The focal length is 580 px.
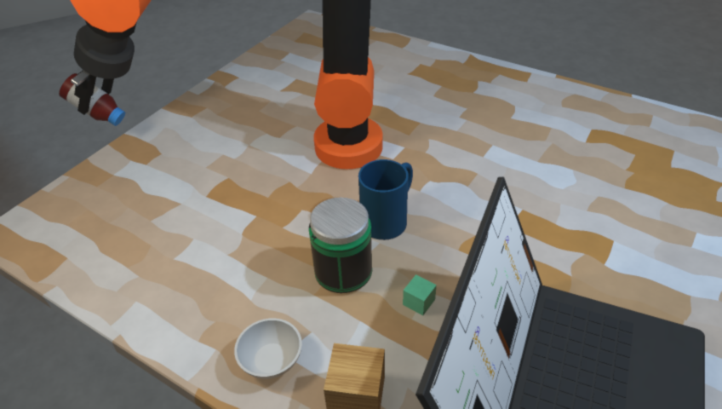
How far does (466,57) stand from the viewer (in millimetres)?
1277

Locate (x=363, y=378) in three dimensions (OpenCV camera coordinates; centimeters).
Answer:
(0.3, 19.6, 65.5)

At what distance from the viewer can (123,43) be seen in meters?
0.887

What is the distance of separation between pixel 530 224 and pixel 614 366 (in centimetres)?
26.0

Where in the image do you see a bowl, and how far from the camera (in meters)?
(268,348), 0.754 meters

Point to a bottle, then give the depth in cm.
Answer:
(97, 105), 98.5 cm

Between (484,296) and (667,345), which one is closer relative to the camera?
(484,296)

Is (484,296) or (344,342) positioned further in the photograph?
(344,342)

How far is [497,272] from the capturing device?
26.30 inches

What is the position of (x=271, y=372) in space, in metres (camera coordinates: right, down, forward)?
(-0.112, 0.210, 0.728)

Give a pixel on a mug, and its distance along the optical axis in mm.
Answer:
(388, 202), 836 mm

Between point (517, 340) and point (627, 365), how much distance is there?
0.457 ft

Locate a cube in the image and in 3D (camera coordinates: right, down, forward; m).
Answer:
(419, 295), at (0.077, 0.120, 0.772)

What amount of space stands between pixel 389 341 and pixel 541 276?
0.242m

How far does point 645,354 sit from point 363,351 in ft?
1.154

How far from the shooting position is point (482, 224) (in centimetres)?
65.3

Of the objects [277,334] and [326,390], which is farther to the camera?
[277,334]

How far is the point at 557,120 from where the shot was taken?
109.8 cm

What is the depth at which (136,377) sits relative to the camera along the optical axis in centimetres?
169.9

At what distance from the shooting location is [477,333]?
0.608 m

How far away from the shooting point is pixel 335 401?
0.661m
